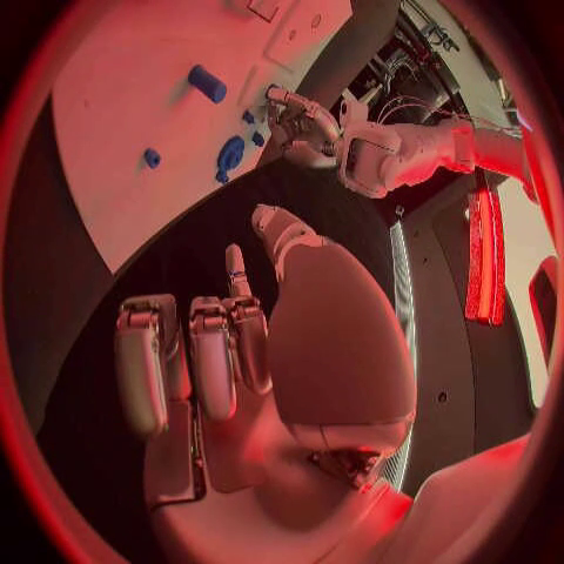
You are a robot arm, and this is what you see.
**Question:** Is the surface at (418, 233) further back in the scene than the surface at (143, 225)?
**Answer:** yes

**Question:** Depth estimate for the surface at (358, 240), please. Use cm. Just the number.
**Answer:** 142

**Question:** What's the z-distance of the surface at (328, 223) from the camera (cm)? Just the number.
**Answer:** 118

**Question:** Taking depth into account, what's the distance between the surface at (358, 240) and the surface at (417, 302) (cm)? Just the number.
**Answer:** 87

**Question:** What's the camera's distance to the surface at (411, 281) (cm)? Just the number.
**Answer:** 147

